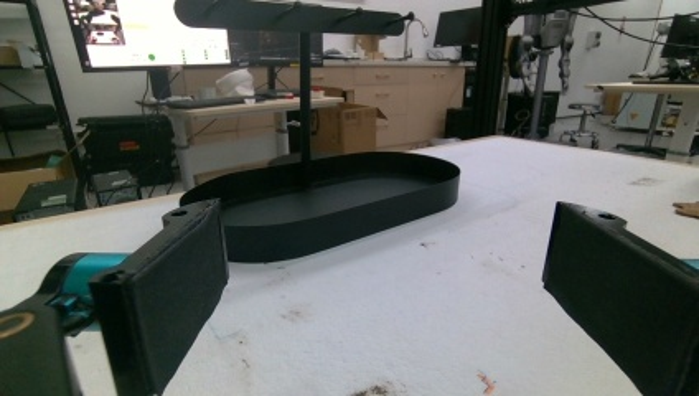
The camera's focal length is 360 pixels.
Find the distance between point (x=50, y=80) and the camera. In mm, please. About 2246 mm from the camera.
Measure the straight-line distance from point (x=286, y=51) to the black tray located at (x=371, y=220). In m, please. About 1.858 m.
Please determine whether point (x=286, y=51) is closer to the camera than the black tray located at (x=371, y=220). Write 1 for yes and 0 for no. 0
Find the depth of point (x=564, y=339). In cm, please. Point (x=564, y=339) sits about 18.9 cm away.
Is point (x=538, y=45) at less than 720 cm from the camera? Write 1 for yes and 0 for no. 1
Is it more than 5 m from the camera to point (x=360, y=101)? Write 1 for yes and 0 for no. 0
